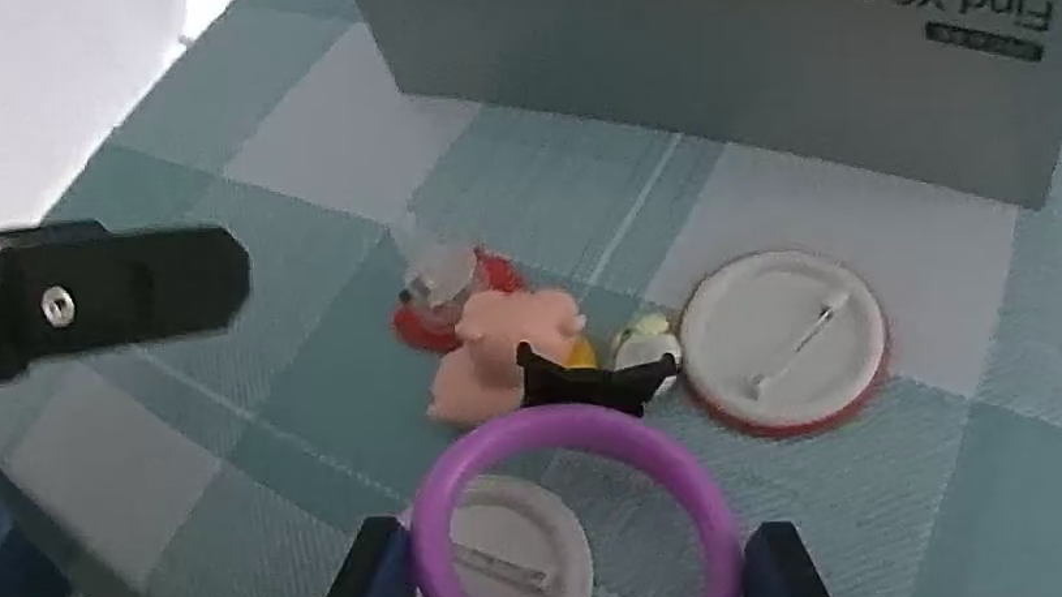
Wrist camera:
Q1. Scanning the photo from right to left, which object comes up first: the large white badge near (787,339) or the black bow charm?
A1. the large white badge

Q2. A mislabeled point sits on the red-rimmed trinket although it was supposed to mark the large white badge near (787,339). Is the mistake an offset to the right or left?
A2. left

Q3. A crop window starts centred on the image; to bring it closer to the open grey box near (693,39), should it slide left or right?
A3. right

Q4. If y coordinates were measured upward from the bottom edge of the photo, which of the black bow charm or the small white pin badge near (511,548) would have the larger y?
A4. the black bow charm

